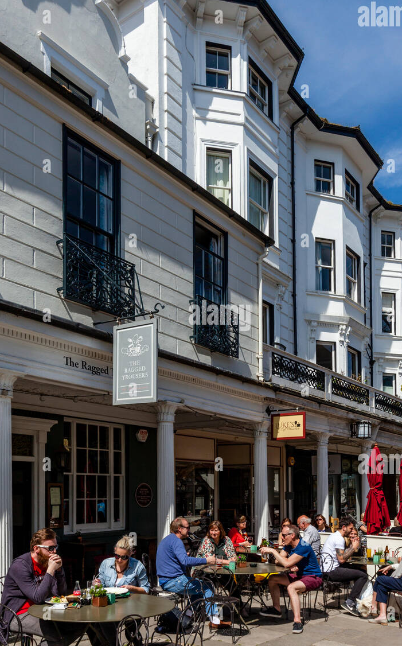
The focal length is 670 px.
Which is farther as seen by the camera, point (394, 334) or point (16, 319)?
point (394, 334)

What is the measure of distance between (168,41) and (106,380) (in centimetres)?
958

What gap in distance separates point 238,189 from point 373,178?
37.5 feet

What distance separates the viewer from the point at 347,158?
2433 centimetres

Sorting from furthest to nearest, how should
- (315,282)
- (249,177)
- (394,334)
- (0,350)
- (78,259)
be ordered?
(394,334) > (315,282) > (249,177) > (78,259) > (0,350)

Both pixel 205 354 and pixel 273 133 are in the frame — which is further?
pixel 273 133

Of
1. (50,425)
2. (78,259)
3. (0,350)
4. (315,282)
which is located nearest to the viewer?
(0,350)

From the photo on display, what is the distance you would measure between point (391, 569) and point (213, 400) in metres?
4.79

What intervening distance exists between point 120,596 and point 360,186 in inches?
845

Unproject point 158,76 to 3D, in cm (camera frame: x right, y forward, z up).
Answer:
(-99, 1588, 576)

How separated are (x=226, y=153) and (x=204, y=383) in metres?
6.85

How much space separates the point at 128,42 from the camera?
16638 millimetres

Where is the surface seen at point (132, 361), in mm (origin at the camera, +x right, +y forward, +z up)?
(-1025, 10083, -574)

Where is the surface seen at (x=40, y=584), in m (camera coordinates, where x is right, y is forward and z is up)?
(-1.69, 7.02, -2.75)

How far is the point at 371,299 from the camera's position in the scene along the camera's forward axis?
28054 mm

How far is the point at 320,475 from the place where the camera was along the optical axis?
60.3 ft

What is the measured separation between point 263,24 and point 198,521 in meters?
13.4

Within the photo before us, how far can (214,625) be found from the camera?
30.8 ft

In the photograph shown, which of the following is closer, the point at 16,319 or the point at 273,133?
the point at 16,319

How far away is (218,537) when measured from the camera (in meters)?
10.0

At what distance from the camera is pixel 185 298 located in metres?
13.1

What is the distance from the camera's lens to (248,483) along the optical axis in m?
19.9

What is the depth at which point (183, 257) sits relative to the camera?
1319 centimetres
